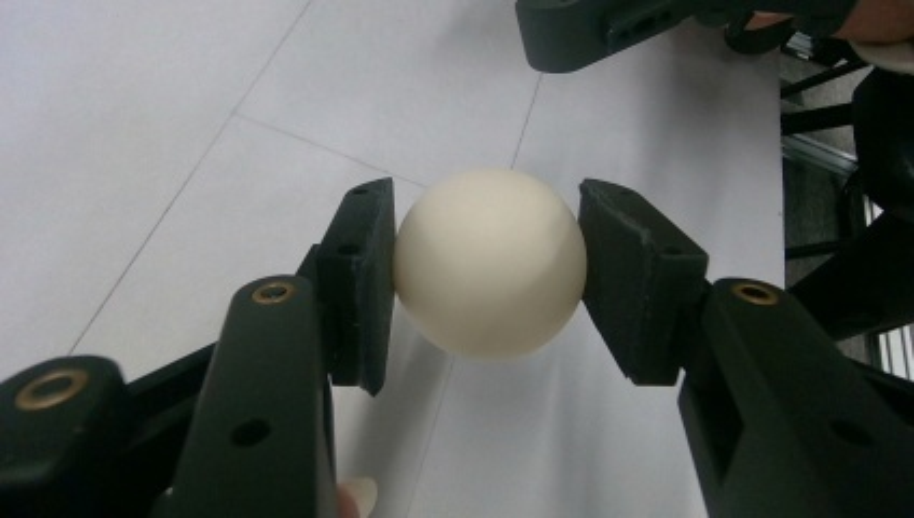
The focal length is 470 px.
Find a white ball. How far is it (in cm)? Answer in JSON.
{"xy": [490, 253], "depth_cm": 7.5}
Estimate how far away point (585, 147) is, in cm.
17.7
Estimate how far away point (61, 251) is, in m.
0.124
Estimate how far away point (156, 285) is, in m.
0.126
